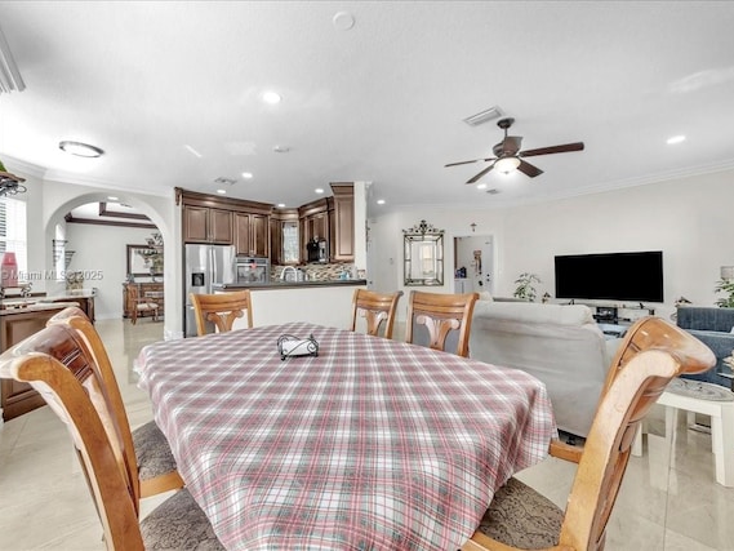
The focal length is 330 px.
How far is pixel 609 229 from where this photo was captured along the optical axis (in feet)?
18.6

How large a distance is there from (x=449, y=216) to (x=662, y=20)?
5.24 metres

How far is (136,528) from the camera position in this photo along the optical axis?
0.61 meters

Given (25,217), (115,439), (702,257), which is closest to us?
(115,439)

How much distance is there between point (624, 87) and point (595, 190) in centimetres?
360

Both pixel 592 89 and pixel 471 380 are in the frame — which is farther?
pixel 592 89

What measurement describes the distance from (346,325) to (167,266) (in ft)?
10.8

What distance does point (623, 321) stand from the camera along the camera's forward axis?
546 cm

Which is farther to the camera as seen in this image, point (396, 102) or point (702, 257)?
point (702, 257)

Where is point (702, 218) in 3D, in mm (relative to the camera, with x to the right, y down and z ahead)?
(4625, -788, 4846)

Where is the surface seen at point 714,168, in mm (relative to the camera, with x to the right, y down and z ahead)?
(4644, -1440, 4710)

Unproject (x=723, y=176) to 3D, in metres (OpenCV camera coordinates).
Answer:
(4.73, -1.33, 4.68)

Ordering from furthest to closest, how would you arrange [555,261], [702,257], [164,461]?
[555,261] > [702,257] > [164,461]

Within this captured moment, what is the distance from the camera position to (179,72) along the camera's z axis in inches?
88.4

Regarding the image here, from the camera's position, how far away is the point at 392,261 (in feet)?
24.0

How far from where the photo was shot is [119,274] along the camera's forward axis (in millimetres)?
7913

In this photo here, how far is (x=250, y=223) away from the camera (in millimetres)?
6148

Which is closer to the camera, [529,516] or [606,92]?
[529,516]

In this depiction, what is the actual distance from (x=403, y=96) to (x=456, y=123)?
747mm

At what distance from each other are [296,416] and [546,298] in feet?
21.4

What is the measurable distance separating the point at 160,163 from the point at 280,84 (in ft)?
8.13

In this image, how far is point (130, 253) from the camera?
316 inches

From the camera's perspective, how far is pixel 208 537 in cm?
76
